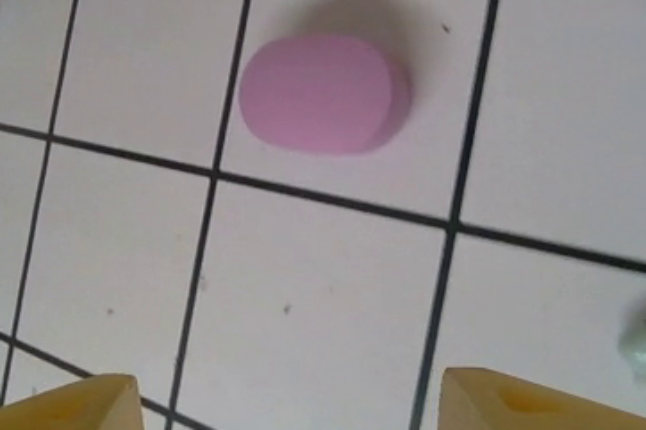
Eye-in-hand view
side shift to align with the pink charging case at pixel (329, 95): right by 16 millimetres
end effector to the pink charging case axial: 153 millimetres
